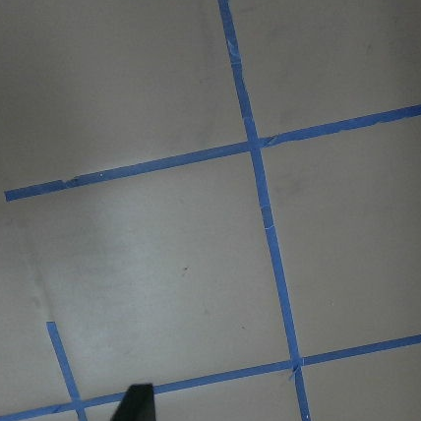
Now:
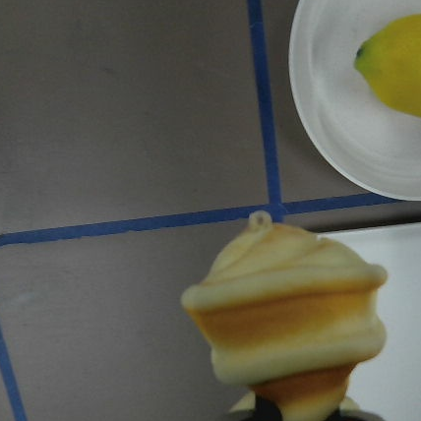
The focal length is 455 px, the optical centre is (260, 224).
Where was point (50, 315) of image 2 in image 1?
[313, 201]
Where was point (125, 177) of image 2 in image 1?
[376, 77]
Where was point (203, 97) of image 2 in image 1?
out of view
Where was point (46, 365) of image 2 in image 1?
[307, 246]
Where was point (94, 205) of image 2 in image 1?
[351, 102]
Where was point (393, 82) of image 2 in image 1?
out of view
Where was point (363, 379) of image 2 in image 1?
out of view
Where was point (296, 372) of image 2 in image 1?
out of view
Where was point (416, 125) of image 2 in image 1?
out of view
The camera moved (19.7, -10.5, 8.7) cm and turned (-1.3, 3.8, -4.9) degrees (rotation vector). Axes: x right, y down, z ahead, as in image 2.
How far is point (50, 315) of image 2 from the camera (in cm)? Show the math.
In image 1: (313, 201)
Lens distortion: small
Corrected for the turn = (313, 201) rotated by (1.3, -3.8, 4.9) degrees = (285, 194)
Shift in x = 285 - 50 = 235 px
Pixels from centre = 285 - 260 = 25 px
Depth = (focal length * move right - pixels from centre * move ahead) / shift = (455 * 19.7 - 25 * 8.7) / 235 = (8963.5 - 217.5) / 235 = 8746 / 235 = 37.2 cm
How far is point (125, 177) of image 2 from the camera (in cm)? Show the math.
In image 1: (376, 77)
Lens distortion: small
Corrected for the turn = (376, 77) rotated by (1.3, -3.8, 4.9) degrees = (357, 77)
Shift in x = 357 - 125 = 232 px
Pixels from centre = 357 - 260 = 97 px
Depth = (focal length * move right - pixels from centre * move ahead) / shift = (455 * 19.7 - 97 * 8.7) / 232 = (8963.5 - 843.9) / 232 = 8119.6 / 232 = 35.0 cm
